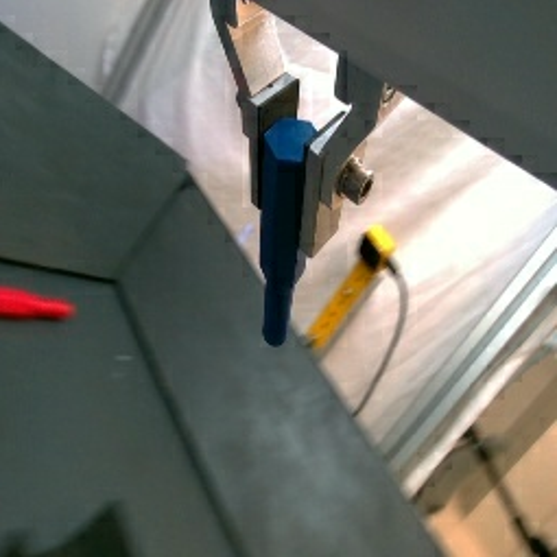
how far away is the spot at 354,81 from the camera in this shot Approximately 9.3cm.
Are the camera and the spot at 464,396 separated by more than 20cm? yes
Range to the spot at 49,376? I'd estimate 35.3cm.
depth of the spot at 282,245 About 14.7cm from the camera.
